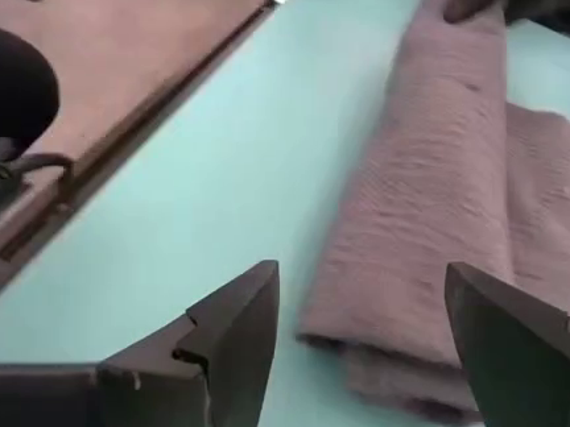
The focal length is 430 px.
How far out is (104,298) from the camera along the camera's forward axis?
17.7cm

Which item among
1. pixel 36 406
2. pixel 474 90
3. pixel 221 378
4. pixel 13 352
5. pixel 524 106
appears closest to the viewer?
pixel 36 406

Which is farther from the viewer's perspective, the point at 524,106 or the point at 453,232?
the point at 524,106

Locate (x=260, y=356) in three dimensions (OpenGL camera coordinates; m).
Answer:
(-0.005, -0.029, -0.088)

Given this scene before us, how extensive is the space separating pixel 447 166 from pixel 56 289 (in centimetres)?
17.9

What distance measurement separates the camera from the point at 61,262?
18.1cm

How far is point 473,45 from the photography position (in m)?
0.253

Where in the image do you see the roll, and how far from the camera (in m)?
(442, 219), 0.188 m

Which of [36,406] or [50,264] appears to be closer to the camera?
[36,406]

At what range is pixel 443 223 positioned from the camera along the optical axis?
0.614ft

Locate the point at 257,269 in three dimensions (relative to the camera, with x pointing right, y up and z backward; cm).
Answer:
(-0.6, -1.3, -9.8)

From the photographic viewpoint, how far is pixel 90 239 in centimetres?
19.1

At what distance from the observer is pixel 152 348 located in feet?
0.210

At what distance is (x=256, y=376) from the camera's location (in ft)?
0.281

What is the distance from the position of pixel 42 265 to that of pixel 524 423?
0.176 m

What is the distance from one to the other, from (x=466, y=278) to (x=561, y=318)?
0.070 ft

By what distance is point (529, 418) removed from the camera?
0.068 metres

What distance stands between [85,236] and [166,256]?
3.5 centimetres
